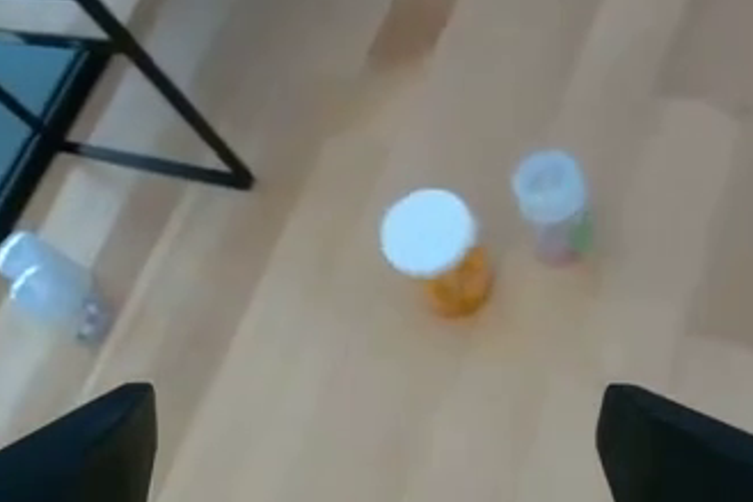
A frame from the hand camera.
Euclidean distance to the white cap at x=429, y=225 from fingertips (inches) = 10.2
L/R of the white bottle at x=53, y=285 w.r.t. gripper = left
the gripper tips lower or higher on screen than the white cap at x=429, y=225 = lower
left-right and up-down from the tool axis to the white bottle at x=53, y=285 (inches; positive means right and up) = (-6.8, -3.8)
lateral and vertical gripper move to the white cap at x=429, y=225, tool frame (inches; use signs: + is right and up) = (1.9, -1.3)
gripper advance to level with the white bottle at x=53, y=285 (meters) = 0.351
